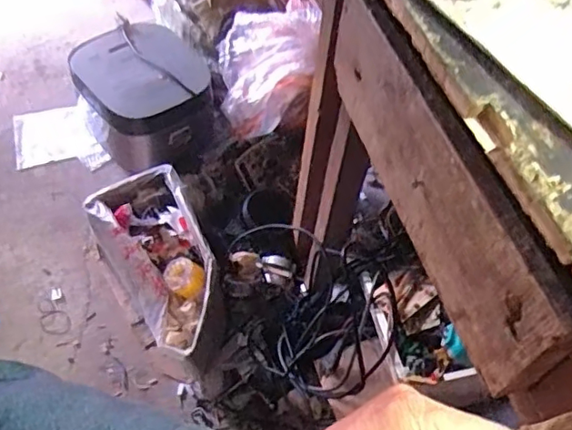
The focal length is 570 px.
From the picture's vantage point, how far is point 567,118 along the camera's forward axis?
36.3cm

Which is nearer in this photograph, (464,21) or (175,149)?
(464,21)

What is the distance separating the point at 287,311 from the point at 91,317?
0.402 m

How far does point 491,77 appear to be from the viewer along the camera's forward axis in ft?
1.262

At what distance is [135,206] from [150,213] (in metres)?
0.057

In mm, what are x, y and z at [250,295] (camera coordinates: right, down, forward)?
(-67, 151, 1059)

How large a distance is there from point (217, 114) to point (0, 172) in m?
0.513

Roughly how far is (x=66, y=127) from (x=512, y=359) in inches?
47.93

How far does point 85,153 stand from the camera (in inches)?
52.19

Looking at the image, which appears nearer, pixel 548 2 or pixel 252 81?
pixel 548 2

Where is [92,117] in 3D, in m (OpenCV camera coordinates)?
(-0.476, -0.240, 1.378)

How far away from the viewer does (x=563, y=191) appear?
0.328 m

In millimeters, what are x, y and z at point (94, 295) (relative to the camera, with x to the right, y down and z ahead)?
(-394, 165, 1151)

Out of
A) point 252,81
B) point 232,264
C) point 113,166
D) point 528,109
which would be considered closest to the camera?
point 528,109

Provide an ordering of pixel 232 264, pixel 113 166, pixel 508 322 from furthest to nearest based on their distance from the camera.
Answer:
pixel 113 166 > pixel 232 264 > pixel 508 322

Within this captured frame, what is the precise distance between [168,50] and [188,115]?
145 mm

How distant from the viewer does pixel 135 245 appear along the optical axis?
3.380 feet

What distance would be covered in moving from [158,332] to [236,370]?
0.156 meters

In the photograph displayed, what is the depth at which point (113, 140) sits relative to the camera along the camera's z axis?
4.436 feet

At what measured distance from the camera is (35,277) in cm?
115.8

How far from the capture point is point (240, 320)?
1047mm

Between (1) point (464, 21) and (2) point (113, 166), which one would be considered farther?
(2) point (113, 166)

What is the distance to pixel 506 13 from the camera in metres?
0.425
